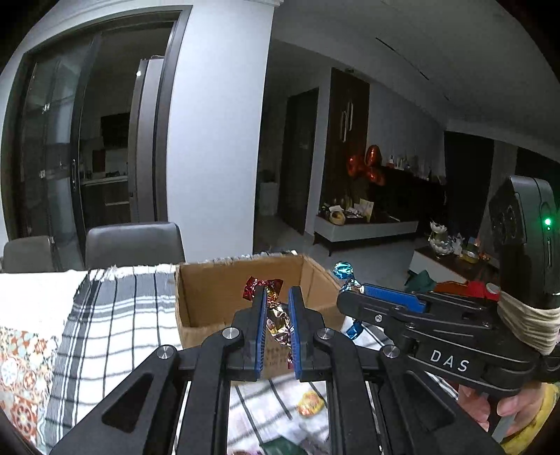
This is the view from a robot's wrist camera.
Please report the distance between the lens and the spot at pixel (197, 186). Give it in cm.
roughly 126.4 cm

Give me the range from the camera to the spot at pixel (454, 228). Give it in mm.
roughly 3259 mm

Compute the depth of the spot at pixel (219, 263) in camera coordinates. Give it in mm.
roughly 342 mm

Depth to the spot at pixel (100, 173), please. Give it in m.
roughly 2.521 m

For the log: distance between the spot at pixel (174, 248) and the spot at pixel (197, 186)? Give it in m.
roughly 0.736 m

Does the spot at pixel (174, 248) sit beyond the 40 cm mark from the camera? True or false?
true

